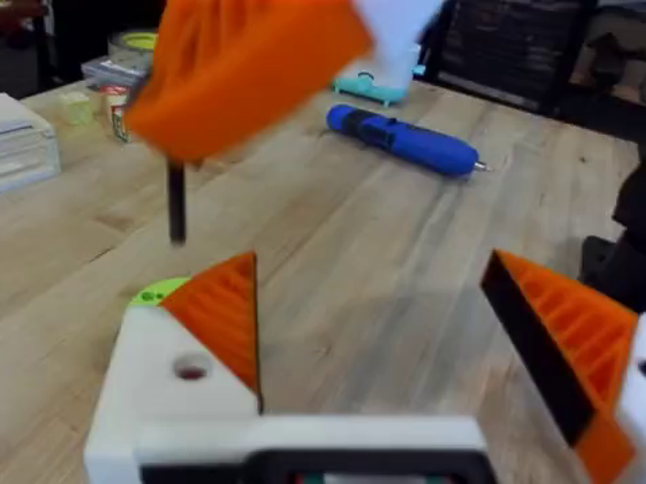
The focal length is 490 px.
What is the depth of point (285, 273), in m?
0.436
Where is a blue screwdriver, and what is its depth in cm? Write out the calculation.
Pixel: (424, 147)
Opposite edges: (330, 110), (486, 170)
Apparent size = √((486 - 330)² + (170 - 110)²) = 167 px
True size ≈ 22.1 cm
Distance from the camera = focal length · true size / apparent size = 490 · 22.1 / 167 = 64.8 cm
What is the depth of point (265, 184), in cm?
55.6
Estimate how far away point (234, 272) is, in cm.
15.4
